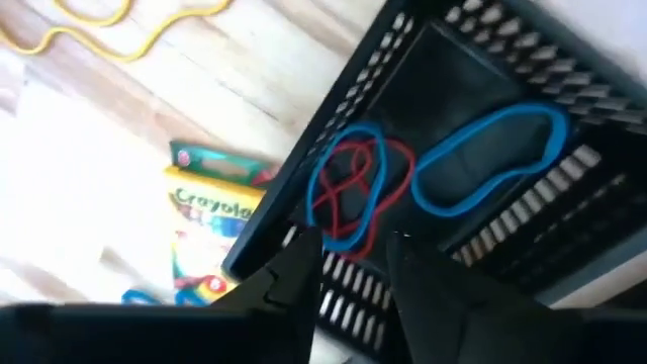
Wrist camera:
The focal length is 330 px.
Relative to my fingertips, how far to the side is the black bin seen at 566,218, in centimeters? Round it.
Right: 9 cm
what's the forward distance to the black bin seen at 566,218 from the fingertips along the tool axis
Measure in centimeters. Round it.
~2 cm
